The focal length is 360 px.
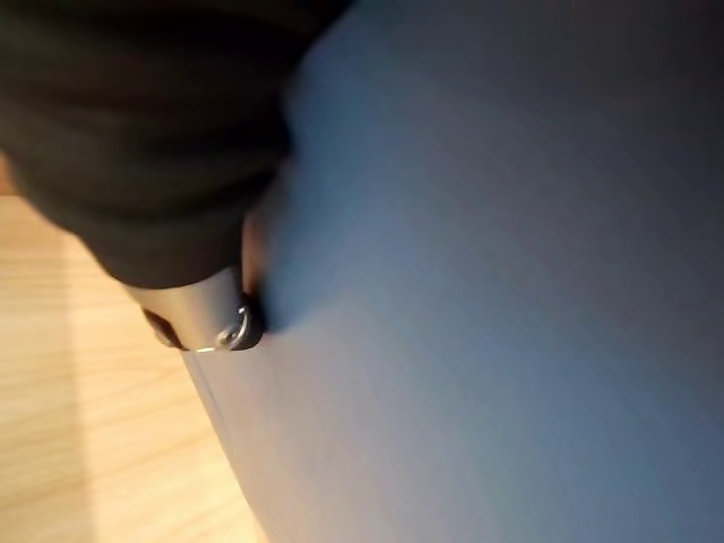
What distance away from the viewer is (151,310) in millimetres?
90

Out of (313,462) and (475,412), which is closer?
(475,412)

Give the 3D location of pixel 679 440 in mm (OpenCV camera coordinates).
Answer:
(43, 19, 45)

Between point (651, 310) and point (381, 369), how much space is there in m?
0.049

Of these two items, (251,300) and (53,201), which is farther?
(251,300)

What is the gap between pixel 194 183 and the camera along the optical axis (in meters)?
0.062

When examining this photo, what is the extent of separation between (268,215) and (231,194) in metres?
0.018

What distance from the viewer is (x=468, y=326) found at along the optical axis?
0.198ft

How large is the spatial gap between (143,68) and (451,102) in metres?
0.041

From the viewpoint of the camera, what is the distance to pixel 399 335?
0.072m

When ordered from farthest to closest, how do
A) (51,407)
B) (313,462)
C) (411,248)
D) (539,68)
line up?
(51,407) > (313,462) > (411,248) > (539,68)

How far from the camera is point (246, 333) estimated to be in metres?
0.101

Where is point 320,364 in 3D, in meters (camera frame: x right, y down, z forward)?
(-0.006, 0.020, 0.095)

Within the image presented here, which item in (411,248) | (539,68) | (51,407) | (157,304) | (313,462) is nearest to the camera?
(539,68)

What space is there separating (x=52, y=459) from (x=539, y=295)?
378mm

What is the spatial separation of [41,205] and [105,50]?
0.117ft

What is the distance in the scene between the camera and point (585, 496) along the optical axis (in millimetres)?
56

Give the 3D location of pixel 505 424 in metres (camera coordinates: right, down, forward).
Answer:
(0.028, 0.024, 0.062)

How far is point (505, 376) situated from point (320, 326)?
4.5 centimetres

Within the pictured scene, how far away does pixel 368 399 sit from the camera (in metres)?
0.087

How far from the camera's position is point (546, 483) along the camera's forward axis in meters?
0.060

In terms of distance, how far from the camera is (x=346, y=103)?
61mm
